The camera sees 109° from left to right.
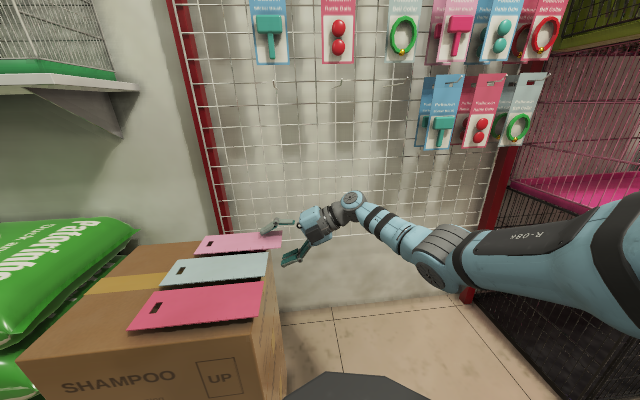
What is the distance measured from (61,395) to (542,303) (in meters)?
1.681

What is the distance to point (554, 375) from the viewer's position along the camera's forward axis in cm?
83.3

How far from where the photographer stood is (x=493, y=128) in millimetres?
738

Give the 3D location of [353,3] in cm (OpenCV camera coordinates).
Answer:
(7.7, -45.2, 53.3)

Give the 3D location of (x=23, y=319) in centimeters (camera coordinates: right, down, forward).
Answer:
(-62.3, 25.1, 48.7)

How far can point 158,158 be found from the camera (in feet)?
2.597

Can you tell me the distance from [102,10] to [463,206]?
1376 mm

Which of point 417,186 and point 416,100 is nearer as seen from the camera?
point 416,100

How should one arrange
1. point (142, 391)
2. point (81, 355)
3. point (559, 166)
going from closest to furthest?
1. point (81, 355)
2. point (142, 391)
3. point (559, 166)

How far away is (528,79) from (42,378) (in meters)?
1.201

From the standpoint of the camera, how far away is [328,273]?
1.060 meters

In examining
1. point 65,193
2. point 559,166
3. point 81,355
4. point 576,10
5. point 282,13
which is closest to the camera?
point 81,355

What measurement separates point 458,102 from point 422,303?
939mm

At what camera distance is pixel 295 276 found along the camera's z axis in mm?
1046

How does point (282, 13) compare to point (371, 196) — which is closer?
point (282, 13)

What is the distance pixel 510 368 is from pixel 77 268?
1.452 meters

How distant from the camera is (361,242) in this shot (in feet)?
3.325

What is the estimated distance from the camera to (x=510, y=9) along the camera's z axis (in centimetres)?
57.2

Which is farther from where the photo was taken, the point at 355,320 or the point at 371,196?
the point at 355,320

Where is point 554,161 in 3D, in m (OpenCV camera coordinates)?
(0.972, -0.160, 0.961)

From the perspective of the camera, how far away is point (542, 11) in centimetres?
58.1

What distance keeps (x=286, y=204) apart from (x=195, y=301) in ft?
1.753

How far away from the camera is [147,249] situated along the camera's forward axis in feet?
1.938
